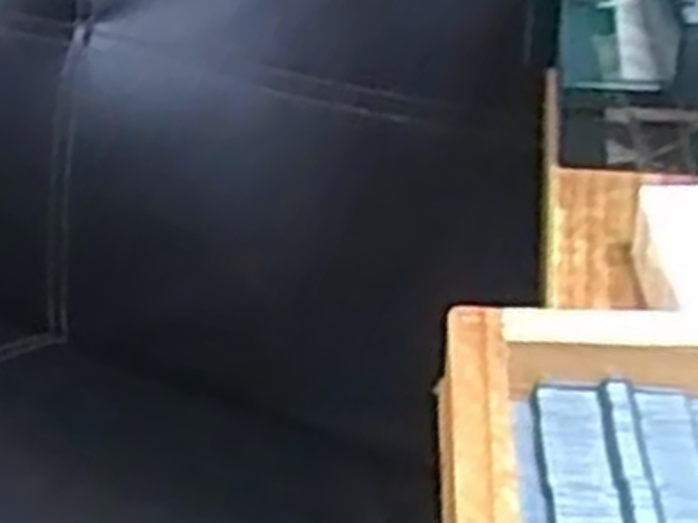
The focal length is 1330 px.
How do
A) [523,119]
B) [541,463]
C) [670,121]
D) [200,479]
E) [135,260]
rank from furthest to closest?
1. [135,260]
2. [200,479]
3. [523,119]
4. [670,121]
5. [541,463]

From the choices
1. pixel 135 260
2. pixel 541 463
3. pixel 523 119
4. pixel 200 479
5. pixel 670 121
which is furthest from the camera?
pixel 135 260

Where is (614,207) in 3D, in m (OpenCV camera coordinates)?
(0.076, -0.016, 0.386)

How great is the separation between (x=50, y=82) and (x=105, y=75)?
0.047 meters

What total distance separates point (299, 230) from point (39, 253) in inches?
8.88

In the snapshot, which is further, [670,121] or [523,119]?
[523,119]

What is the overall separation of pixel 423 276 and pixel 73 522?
0.254m

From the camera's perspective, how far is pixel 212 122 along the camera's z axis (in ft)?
2.772

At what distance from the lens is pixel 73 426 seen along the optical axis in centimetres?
83.3

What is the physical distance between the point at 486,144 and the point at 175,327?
28.4cm

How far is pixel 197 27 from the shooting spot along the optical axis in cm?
83.7

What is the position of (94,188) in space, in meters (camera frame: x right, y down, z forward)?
(-0.177, -0.051, 0.917)

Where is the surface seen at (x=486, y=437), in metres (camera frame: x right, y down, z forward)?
(0.027, 0.035, 0.267)

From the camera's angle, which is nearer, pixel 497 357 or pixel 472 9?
pixel 497 357

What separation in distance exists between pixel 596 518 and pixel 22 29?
72.1cm

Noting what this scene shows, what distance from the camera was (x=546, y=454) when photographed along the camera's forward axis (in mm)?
282

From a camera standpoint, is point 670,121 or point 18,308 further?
point 18,308

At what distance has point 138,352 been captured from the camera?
932 mm

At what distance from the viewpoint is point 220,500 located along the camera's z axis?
0.783 m

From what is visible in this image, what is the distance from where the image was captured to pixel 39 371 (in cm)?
87.4

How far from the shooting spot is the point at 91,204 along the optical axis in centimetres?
92.1

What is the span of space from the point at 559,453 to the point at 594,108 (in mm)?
138

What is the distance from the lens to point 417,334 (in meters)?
0.825
